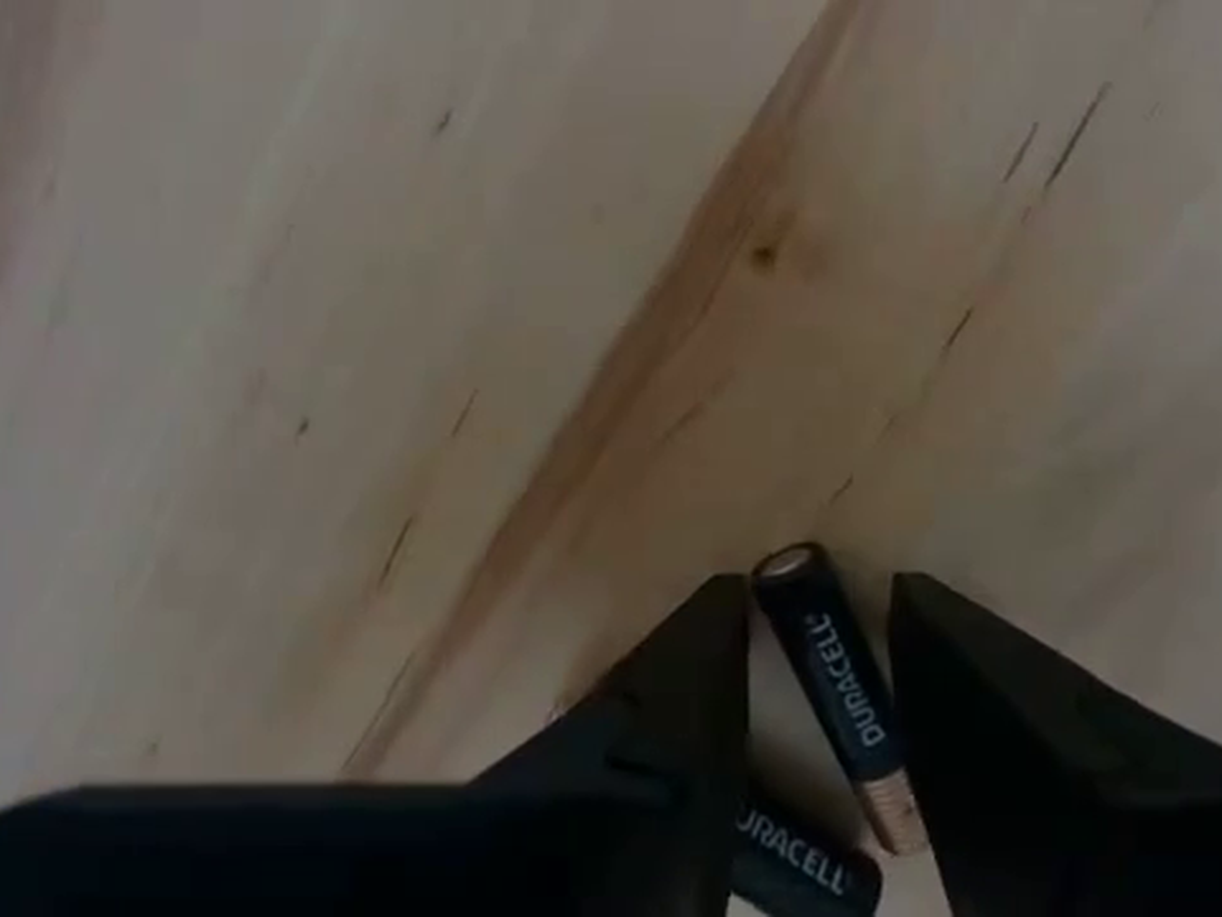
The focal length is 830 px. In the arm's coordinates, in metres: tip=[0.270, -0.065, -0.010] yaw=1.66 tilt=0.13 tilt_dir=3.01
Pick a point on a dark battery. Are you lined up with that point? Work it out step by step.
Dark battery: pixel (836, 701)
Spot straight below the gripper: (812, 610)
Gap right in the picture ≈ 0.001 m
Gap up in the picture ≈ -0.007 m
Picture right, in the arm's axes = (cos(yaw), sin(yaw)) = (cos(1.66), sin(1.66)) = (-0.089, 0.996)
Picture up, in the arm's axes = (-sin(yaw), cos(yaw)) = (-0.996, -0.089)
Move = gap right × picture right + gap up × picture up = 0.001 × (-0.089, 0.996) + (-0.007) × (-0.996, -0.089) = (0.007, 0.002) m
Target = tip + move = (0.270, -0.065) + (0.007, 0.002) = (0.277, -0.063) m
Length of the move = √(0.007² + 0.002²) = 0.007 m
Lined up (within 0.02 m)? 0.007 < 0.02, so yes
